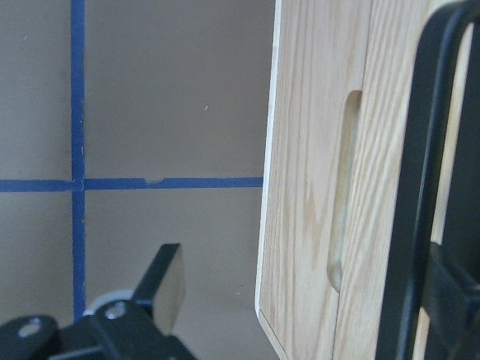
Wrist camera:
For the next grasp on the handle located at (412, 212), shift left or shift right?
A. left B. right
B

